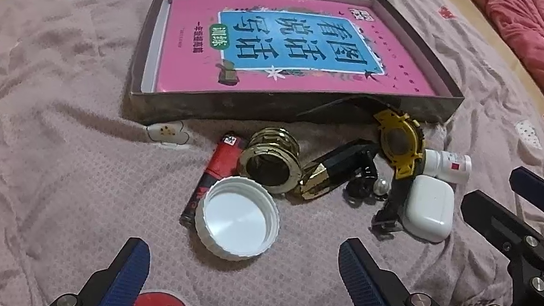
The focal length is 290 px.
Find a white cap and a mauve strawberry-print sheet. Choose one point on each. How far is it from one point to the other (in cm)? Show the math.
White cap: at (237, 220), depth ~ 17.4 cm
Mauve strawberry-print sheet: at (18, 180), depth ~ 17.3 cm
Difference across the image ~ 17.3 cm
Depth difference = 17.4 - 17.3 = 0.1 cm
Straight-line distance = sqrt(difference across the image**2 + depth difference**2) = sqrt(17.3**2 + 0.1**2) = 17.3 cm
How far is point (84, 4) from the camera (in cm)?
29.3
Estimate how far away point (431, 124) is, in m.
0.241
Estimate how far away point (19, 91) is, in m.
0.216
